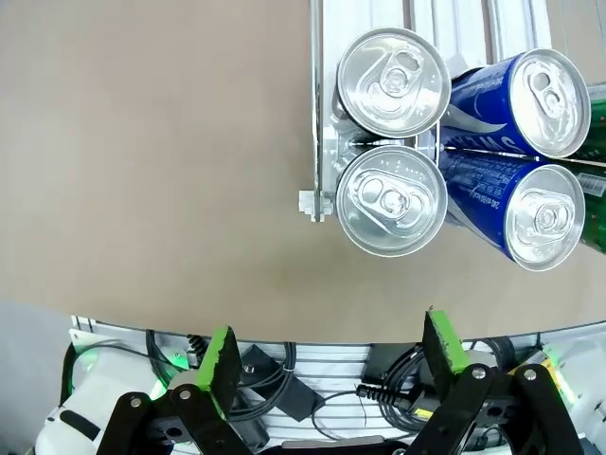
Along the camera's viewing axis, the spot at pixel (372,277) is 0.296m out.
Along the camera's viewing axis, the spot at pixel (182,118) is 0.270m out.
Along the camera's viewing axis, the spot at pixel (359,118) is 0.145m out.
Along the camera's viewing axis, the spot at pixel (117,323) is 0.326m out.
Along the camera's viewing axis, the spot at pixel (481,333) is 0.305m out.
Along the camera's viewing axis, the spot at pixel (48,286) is 0.325m out.
